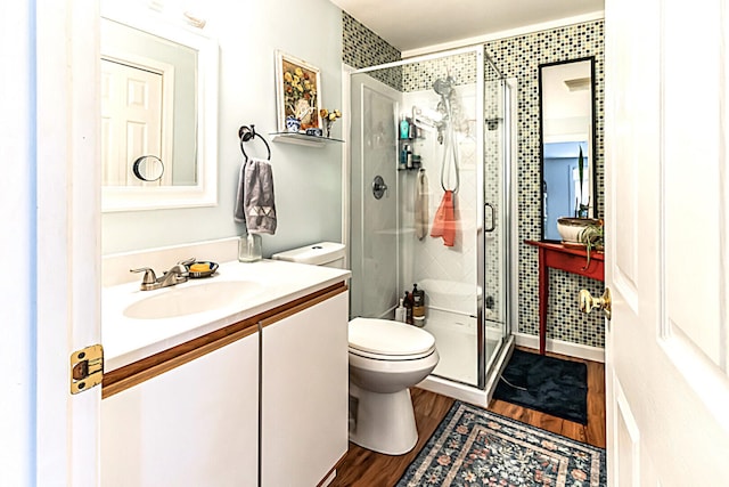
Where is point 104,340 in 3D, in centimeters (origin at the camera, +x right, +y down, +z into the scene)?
(-56, 21, 88)

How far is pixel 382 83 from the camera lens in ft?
8.85

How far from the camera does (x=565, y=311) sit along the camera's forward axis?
2.93 m

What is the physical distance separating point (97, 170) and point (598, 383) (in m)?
2.79

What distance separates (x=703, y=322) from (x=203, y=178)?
1703 millimetres

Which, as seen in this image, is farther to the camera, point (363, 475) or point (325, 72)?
point (325, 72)

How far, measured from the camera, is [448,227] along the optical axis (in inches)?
105

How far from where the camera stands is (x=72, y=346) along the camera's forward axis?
0.47m

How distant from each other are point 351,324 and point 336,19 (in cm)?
180

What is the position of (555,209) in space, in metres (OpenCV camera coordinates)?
(1.31, -0.23, 2.84)

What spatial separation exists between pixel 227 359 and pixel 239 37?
1.45m

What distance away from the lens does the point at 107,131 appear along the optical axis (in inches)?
55.2

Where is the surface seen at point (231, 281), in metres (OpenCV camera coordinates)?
(-0.49, 0.14, 1.52)

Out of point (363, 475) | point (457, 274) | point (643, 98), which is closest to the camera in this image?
point (643, 98)

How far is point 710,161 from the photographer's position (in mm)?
354

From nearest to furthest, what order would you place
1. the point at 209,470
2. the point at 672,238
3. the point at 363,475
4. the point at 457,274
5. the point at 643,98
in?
the point at 672,238 < the point at 643,98 < the point at 209,470 < the point at 363,475 < the point at 457,274

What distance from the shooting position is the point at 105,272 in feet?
4.48

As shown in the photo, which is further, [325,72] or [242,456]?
[325,72]

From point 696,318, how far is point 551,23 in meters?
2.96

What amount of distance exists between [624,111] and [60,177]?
828 millimetres

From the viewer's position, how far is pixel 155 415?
90 centimetres

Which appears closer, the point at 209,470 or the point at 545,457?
the point at 209,470

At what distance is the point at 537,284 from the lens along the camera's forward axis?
2994 millimetres
